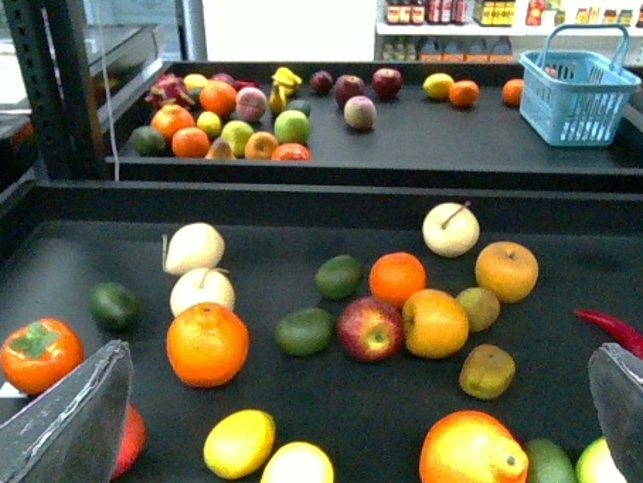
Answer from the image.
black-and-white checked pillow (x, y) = No black-and-white checked pillow visible
the surface at (380,271) distance to camera (cm) = 79.5
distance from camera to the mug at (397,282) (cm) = Not in view
the larger orange at (473,465) range from camera (cm) = 50.6
